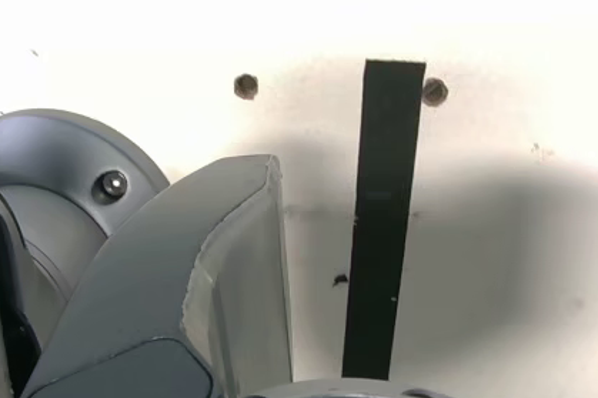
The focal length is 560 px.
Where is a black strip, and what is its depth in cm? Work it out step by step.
Location: (383, 218)
Edges: (354, 217), (406, 221)
Span in pixels = √((406 − 354)² + (221 − 217)²) = 52 px
Real span ≈ 2.0 cm
Depth = focal length × real span ÷ span in pixels = 560 × 2.0 ÷ 52 = 21.5 cm
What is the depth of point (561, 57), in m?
0.179
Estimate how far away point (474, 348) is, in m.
0.227
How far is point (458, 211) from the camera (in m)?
0.204
